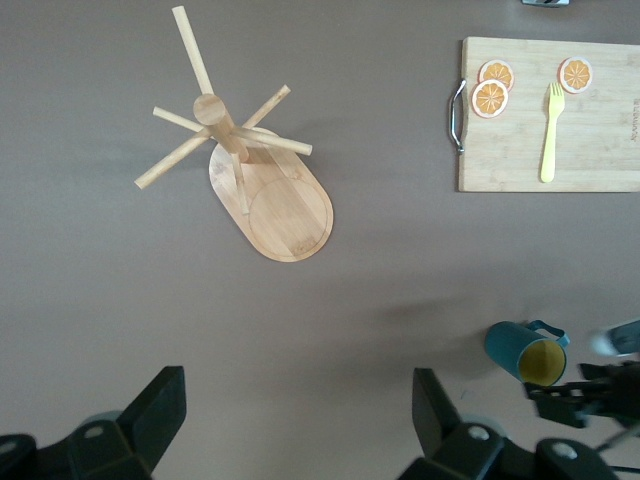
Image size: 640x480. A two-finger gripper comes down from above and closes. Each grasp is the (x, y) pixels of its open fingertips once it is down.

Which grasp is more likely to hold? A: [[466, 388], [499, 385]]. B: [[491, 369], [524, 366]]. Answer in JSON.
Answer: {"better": "B", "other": "misses"}

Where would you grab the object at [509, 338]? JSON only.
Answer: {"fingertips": [[507, 377], [530, 326]]}

